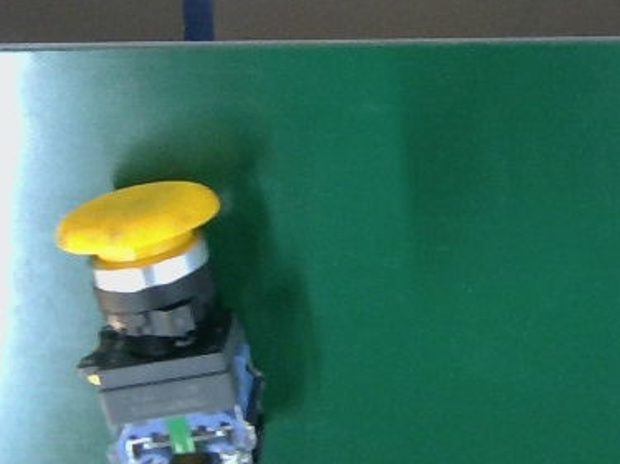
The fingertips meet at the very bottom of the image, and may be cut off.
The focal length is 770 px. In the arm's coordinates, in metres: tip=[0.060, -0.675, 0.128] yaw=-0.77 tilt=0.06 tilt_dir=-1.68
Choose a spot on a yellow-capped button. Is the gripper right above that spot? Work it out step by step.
Yellow-capped button: pixel (139, 223)
Where the gripper would land: (420, 352)
Error right in the picture ≈ -0.070 m
Error up in the picture ≈ 0.045 m
Picture right, in the arm's axes = (cos(yaw), sin(yaw)) = (cos(-0.77), sin(-0.77)) = (0.718, -0.696)
Picture up, in the arm's axes = (-sin(yaw), cos(yaw)) = (0.696, 0.718)
Move = error right × picture right + error up × picture up = -0.070 × (0.718, -0.696) + 0.045 × (0.696, 0.718) = (-0.019, 0.081) m
Target = tip + move = (0.060, -0.675) + (-0.019, 0.081) = (0.041, -0.594) m
Length of the move = √((-0.019)² + 0.081²) = 0.083 m
Lined up (within 0.02 m)? 0.083 ≥ 0.02, so no
